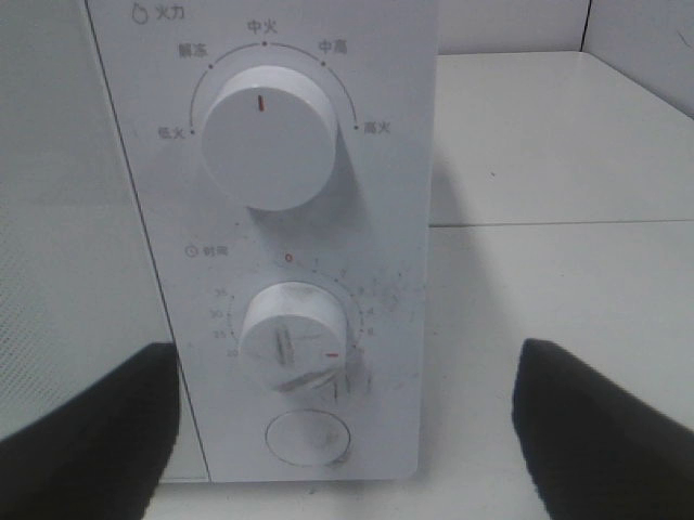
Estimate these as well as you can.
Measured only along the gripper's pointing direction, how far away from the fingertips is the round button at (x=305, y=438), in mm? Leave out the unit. 82
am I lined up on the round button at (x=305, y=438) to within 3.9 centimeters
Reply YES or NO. NO.
